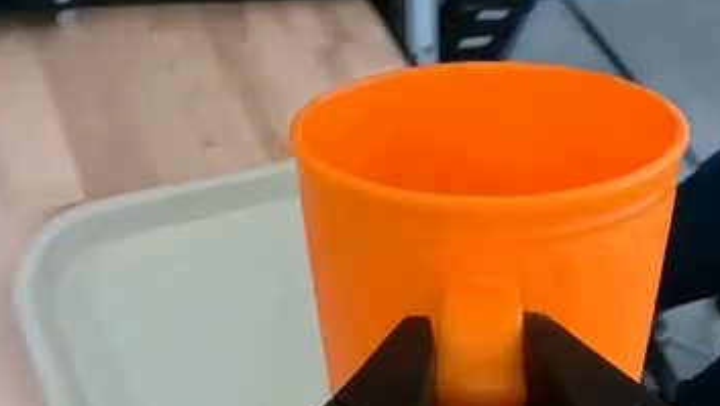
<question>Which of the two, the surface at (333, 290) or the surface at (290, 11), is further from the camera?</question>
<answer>the surface at (290, 11)</answer>
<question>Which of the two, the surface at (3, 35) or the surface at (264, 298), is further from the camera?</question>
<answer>the surface at (3, 35)</answer>
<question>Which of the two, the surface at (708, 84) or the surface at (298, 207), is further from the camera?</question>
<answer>the surface at (708, 84)</answer>
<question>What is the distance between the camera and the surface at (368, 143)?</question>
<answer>approx. 165 mm</answer>
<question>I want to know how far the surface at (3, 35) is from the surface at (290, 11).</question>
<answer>approx. 262 mm</answer>
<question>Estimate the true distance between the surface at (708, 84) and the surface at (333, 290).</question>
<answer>approx. 2689 mm</answer>
